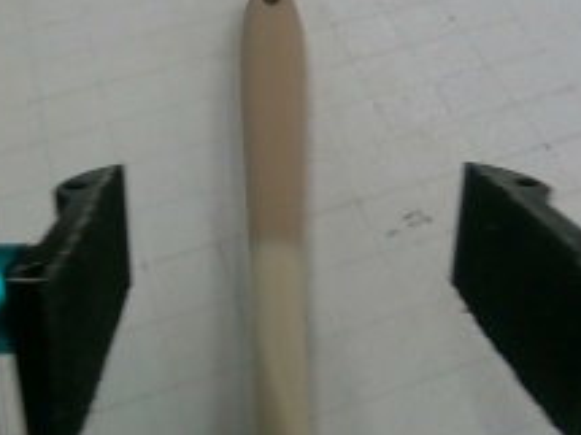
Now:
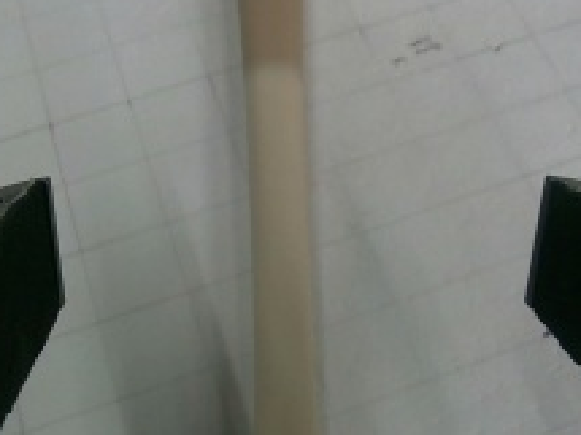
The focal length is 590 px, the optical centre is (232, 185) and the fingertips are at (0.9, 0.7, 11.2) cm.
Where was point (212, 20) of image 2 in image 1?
[222, 190]
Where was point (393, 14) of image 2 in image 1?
[387, 188]
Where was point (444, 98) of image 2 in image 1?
[436, 270]
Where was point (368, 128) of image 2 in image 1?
[365, 298]
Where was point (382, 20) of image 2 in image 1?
[377, 193]
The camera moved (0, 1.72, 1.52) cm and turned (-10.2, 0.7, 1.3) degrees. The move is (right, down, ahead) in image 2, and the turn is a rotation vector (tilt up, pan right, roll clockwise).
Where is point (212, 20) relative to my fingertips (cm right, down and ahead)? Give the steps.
Same point in image 1: (222, 190)
Lens distortion: small
Corrected for the turn = (222, 190) rotated by (10.2, -0.7, -1.3) degrees = (213, 84)
Parallax in y = 84 - 20 = 64 px
Pixels from centre = 84 - 185 = -101 px
Depth = (focal length * move down - pixels from centre * move ahead) / parallax = (590 * 1.72 - (-101) * 1.52) / 64 = (1014.8 - (-153.52)) / 64 = 1168.32 / 64 = 18.3 cm
Right of the camera = (x - centre x) * depth / focal length = (212 - 232) * 18.3 / 590 = -0.6 cm
Down from the camera = (y - centre y) * depth / focal length = (20 - 185) * 18.3 / 590 = -5.1 cm
Offset = (right, down, depth) - fingertips = (-0.6, -5.1, 18.3) - (0.9, 0.7, 11.2) = (-1.5, -5.8, 7.1) cm
Would the fingertips close on that exact spot? no
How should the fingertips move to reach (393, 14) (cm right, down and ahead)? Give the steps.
Same point in image 1: (387, 188)
Lens distortion: small
Corrected for the turn = (387, 188) rotated by (10.2, -0.7, -1.3) degrees = (380, 79)
Parallax in y = 79 - 14 = 65 px
Pixels from centre = 79 - 185 = -106 px
Depth = (focal length * move down - pixels from centre * move ahead) / parallax = (590 * 1.72 - (-106) * 1.52) / 65 = (1014.8 - (-161.12)) / 65 = 1175.92 / 65 = 18.1 cm
Right of the camera = (x - centre x) * depth / focal length = (393 - 232) * 18.1 / 590 = 4.9 cm
Down from the camera = (y - centre y) * depth / focal length = (14 - 185) * 18.1 / 590 = -5.2 cm
Offset = (right, down, depth) - fingertips = (4.9, -5.2, 18.1) - (0.9, 0.7, 11.2) = (4.0, -5.9, 6.9) cm
Would the fingertips close on that exact spot? no
